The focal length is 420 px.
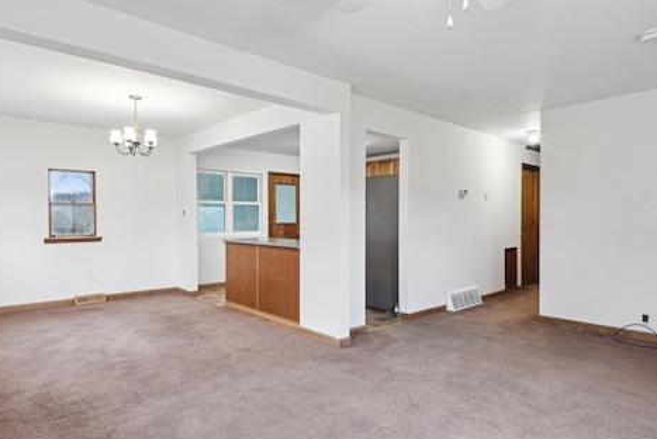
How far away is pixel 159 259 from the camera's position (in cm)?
670

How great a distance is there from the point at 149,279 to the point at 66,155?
2.19 meters

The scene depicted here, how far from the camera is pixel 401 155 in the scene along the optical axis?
5.33 m

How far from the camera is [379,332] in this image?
183 inches

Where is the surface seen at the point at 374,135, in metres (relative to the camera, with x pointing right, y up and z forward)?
(0.56, 1.03, 5.27)

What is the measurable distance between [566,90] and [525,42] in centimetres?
156

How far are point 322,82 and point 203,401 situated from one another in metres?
2.85

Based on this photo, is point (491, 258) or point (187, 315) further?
point (491, 258)

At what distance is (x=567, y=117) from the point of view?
16.5 ft

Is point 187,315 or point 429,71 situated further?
point 187,315

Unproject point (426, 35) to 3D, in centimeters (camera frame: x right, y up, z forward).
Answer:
(68, 128, 300)

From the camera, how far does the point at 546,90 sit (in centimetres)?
439

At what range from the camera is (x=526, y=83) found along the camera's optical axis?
163 inches

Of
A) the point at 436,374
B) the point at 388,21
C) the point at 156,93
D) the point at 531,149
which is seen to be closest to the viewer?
the point at 388,21

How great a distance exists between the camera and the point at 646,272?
450 cm

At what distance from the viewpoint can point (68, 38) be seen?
94.0 inches

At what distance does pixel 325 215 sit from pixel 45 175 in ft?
13.4

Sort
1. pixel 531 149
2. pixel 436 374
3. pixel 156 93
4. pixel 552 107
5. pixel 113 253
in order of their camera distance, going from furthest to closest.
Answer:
pixel 531 149 → pixel 113 253 → pixel 552 107 → pixel 156 93 → pixel 436 374

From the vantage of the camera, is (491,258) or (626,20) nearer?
(626,20)

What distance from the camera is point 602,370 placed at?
359 centimetres

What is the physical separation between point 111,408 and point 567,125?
5.30 metres

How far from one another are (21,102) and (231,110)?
2310 millimetres

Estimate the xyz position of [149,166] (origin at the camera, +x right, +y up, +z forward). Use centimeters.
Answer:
(-285, 84, 658)
